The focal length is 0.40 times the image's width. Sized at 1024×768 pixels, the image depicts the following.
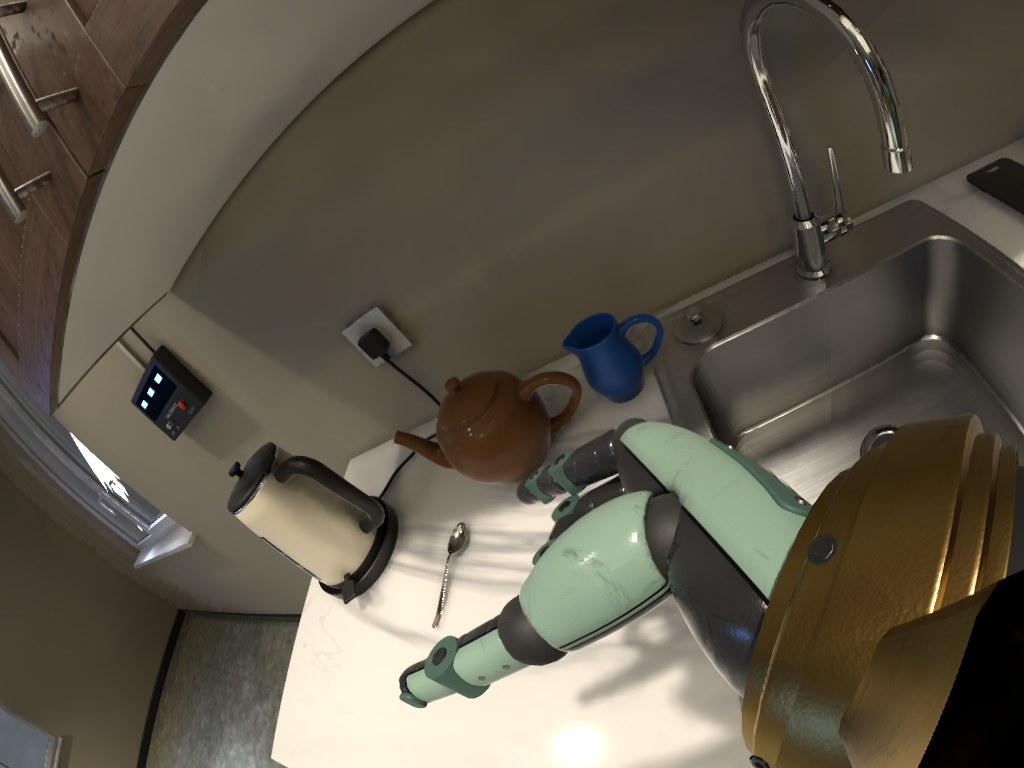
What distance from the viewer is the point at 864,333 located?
0.419 metres

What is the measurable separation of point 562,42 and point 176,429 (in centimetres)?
106.4

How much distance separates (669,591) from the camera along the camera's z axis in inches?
2.68

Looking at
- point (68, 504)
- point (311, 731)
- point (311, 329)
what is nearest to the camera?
point (311, 731)

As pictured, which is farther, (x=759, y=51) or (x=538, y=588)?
(x=759, y=51)

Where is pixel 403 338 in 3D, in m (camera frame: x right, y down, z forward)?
(-0.164, -0.069, 0.598)

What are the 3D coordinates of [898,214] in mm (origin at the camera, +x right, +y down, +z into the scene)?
(575, -252, 370)

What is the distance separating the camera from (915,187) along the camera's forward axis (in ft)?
1.210

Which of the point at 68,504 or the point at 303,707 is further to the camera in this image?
the point at 68,504

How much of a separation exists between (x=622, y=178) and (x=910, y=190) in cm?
51.8

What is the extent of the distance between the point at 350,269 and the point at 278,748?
738mm

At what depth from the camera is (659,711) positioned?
0.231 meters

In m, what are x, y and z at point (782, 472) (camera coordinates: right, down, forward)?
(0.366, 0.120, 0.457)

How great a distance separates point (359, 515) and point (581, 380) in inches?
14.56

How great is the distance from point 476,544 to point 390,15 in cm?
60.2

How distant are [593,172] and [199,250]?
2.007 feet

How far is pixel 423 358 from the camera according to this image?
2.092ft

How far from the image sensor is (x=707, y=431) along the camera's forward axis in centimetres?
38.7

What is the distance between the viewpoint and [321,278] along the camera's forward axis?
54.4 centimetres

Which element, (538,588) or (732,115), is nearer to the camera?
(538,588)

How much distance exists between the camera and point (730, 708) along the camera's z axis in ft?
0.663

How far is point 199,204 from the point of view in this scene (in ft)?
1.181

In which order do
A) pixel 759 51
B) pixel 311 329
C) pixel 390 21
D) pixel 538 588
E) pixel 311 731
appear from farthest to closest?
1. pixel 311 329
2. pixel 311 731
3. pixel 390 21
4. pixel 759 51
5. pixel 538 588
